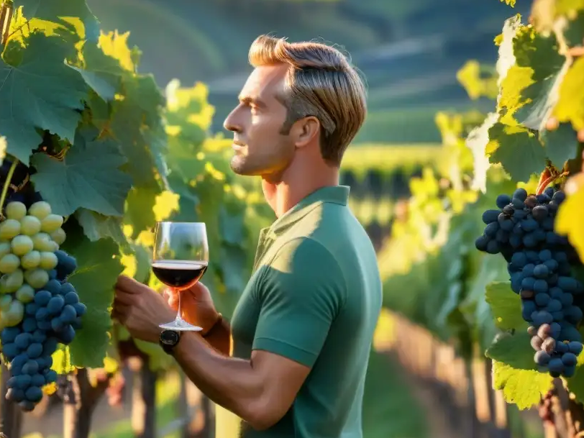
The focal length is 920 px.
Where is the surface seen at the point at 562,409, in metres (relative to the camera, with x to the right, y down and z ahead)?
(1.15, 0.81, 3.96)

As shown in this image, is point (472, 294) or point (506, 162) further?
point (472, 294)

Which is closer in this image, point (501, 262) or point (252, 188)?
point (501, 262)

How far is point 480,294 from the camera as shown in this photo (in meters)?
6.65

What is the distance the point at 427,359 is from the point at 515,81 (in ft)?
65.8

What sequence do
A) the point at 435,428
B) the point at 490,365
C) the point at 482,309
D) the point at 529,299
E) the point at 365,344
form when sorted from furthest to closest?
1. the point at 435,428
2. the point at 490,365
3. the point at 482,309
4. the point at 365,344
5. the point at 529,299

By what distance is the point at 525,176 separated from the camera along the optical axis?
233 centimetres

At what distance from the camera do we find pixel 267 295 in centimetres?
242

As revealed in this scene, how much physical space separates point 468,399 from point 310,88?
12.1 meters

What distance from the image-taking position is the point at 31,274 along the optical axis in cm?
207

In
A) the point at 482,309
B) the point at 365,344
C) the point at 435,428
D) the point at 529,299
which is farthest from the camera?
the point at 435,428

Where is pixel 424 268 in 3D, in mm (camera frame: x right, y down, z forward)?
(1569, 587, 10923)

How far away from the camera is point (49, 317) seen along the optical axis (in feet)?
6.81

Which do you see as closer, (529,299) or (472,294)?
(529,299)

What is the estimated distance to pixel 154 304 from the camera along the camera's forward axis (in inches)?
97.9

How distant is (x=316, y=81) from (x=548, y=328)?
1.02 metres

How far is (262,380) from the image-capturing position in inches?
90.7

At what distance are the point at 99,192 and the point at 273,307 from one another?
1.85 ft

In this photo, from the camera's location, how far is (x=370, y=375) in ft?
76.9

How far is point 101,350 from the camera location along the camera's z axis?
7.83 ft

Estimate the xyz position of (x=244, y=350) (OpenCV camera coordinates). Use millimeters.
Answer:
(-134, 373, 2601)

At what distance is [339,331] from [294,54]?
2.70 ft

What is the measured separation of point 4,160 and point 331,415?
110 cm
